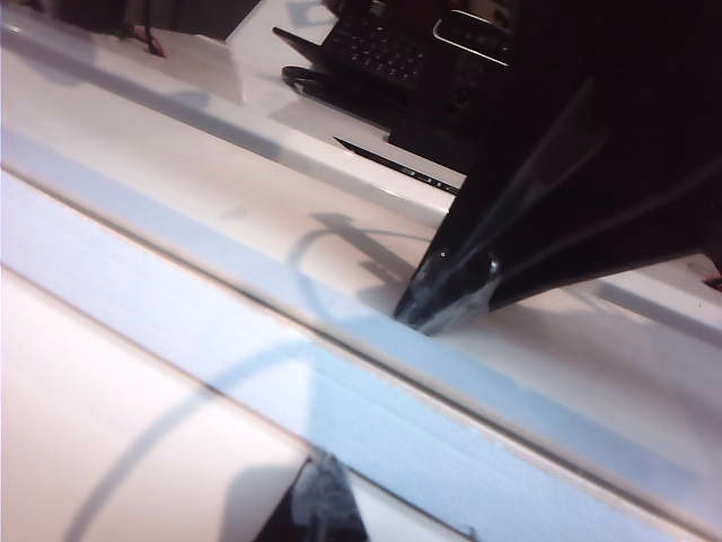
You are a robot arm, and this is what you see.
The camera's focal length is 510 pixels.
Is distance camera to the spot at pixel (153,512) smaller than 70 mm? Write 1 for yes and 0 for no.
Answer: 0
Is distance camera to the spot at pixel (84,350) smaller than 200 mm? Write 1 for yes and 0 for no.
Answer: 1
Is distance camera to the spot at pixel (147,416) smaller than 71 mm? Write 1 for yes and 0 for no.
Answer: 0
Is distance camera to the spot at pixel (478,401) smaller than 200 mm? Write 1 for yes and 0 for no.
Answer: 1
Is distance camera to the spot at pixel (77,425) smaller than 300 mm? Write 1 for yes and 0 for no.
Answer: 1
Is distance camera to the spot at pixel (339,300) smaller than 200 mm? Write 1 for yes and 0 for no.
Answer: 1
